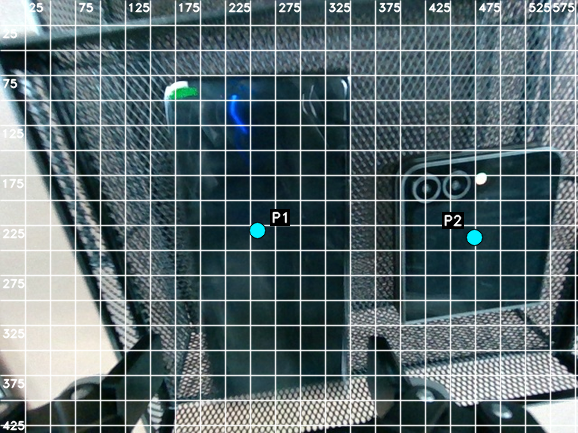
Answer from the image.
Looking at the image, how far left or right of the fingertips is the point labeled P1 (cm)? left: 0.5
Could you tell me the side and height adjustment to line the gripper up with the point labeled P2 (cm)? right: 9.6, up: 5.1
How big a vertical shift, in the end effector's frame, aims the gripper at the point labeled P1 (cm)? up: 5.3
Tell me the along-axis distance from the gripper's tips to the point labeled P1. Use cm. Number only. 0.9
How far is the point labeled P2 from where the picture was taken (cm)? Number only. 16.1
